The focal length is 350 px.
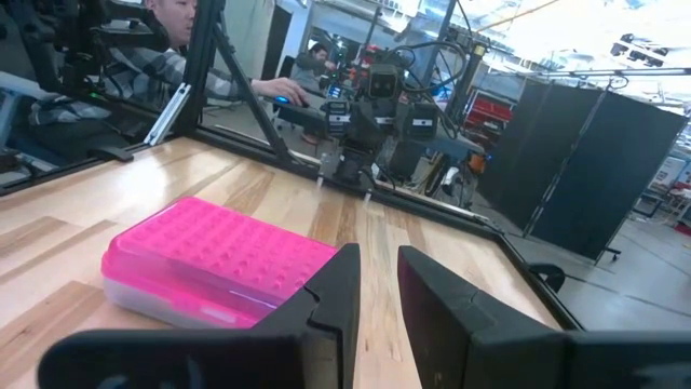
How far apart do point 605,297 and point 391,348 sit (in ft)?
12.197

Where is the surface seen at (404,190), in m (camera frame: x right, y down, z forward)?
(0.143, -0.015, 0.857)

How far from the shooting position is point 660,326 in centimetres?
296.9

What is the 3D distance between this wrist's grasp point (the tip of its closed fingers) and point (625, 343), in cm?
7.6

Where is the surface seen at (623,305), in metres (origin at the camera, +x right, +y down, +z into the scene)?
(2.517, 0.978, 3.143)

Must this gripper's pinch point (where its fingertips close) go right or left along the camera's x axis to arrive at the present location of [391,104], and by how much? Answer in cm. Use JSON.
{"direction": "right", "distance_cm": 6.5}

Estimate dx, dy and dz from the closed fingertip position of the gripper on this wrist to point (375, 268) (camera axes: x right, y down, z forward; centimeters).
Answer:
(3.2, 8.3, 39.0)

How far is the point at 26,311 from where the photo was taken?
0.860 ft

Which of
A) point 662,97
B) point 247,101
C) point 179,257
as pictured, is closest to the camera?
point 179,257

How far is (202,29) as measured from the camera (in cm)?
67.9

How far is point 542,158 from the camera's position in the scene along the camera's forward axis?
12.844ft

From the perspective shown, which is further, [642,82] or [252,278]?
[642,82]

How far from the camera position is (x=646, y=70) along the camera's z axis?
408.6 cm

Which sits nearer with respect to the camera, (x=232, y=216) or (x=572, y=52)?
(x=232, y=216)

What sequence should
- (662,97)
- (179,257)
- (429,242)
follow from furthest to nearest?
(662,97), (429,242), (179,257)

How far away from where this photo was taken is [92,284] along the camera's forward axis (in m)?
0.306

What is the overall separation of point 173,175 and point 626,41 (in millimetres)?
5360

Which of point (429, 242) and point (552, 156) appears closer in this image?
point (429, 242)

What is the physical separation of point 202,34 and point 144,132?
22.8cm

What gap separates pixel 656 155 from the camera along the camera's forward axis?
3432 mm

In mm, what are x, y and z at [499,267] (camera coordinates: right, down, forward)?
(291, 133, 661)

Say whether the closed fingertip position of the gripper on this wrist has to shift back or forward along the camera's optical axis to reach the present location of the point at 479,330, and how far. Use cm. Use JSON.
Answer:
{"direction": "back", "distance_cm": 5.1}

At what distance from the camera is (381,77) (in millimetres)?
569

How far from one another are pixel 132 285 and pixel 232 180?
35.6cm

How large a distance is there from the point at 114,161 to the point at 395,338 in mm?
482

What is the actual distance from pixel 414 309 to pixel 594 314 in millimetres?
3449

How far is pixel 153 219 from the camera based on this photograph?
1.031 feet
